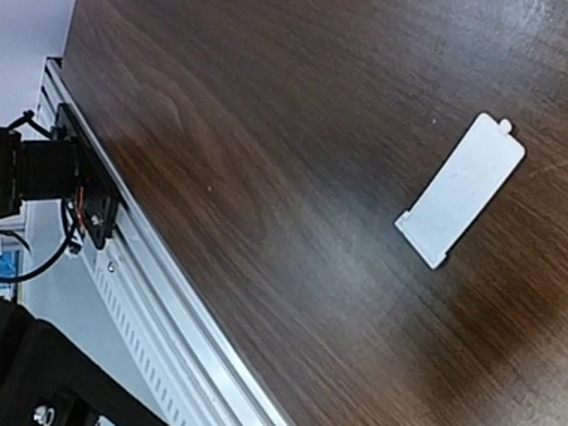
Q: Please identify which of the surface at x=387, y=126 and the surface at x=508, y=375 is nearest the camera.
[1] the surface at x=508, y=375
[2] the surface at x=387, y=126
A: [1]
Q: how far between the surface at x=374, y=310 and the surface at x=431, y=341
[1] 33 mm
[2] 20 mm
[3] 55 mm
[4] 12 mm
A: [1]
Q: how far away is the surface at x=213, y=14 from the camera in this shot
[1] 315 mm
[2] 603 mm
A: [1]
